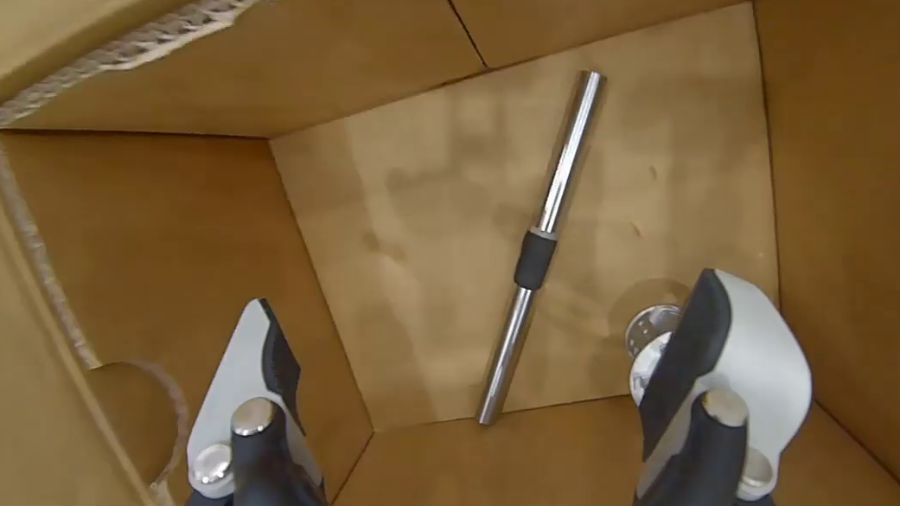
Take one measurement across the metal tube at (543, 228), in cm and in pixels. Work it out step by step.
Real span ≈ 23.2 cm
Opposite edges: (487, 425), (589, 71)
Apparent span = sqrt((589 - 487)^2 + (425 - 71)^2) = 368 px
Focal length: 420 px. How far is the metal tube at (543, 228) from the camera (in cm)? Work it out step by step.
Distance = focal length * real span / apparent span = 420 * 23.2 / 368 = 26.5 cm
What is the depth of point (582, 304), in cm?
27.2
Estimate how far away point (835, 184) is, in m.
0.188
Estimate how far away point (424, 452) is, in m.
0.279
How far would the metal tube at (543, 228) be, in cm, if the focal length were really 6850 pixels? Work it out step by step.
Distance = focal length * real span / apparent span = 6850 * 23.2 / 368 = 431.8 cm
